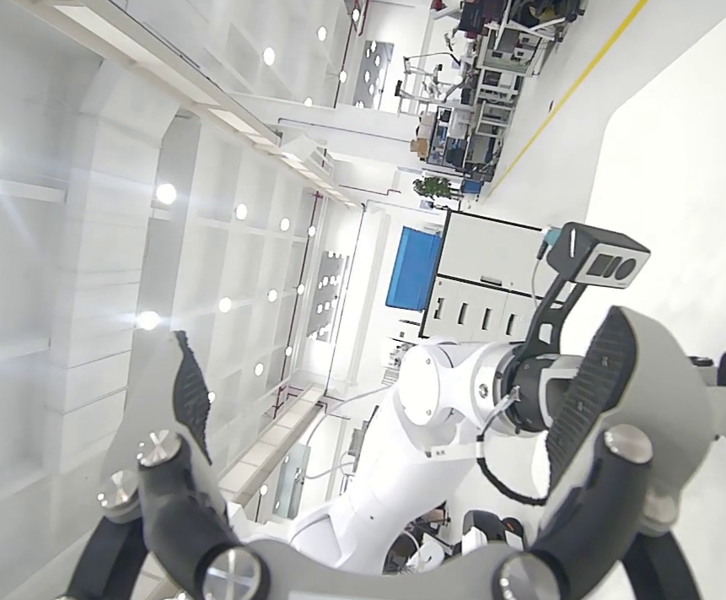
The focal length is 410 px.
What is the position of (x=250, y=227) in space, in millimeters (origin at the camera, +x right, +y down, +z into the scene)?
(-1521, -995, 5487)

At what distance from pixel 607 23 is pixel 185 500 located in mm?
3933

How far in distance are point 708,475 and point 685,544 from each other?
0.058 meters

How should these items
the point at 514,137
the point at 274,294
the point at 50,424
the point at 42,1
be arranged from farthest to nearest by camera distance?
the point at 274,294 > the point at 514,137 > the point at 50,424 > the point at 42,1

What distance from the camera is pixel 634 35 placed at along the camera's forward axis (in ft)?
7.743

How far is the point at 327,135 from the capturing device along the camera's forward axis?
559.0 cm

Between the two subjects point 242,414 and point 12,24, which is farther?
point 242,414

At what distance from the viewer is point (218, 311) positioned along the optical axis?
515.7 cm

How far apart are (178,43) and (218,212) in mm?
1794

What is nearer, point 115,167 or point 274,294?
point 115,167

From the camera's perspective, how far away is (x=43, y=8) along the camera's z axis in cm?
256.7

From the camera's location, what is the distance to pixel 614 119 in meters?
0.589

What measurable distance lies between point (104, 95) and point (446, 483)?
4207 mm

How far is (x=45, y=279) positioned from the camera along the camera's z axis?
3.194 meters

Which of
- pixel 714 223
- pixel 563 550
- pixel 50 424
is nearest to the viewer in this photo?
pixel 563 550

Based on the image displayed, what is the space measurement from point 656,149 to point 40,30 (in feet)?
13.095

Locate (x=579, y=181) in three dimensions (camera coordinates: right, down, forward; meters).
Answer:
(1.539, -0.846, 2.853)

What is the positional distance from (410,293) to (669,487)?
2246 mm

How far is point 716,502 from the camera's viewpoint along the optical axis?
264 mm

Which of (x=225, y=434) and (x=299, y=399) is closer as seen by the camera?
(x=225, y=434)

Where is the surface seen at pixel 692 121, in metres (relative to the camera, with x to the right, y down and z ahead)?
(0.328, -0.178, 0.390)

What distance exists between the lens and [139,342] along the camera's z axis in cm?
415.6

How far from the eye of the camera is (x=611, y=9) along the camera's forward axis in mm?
2846
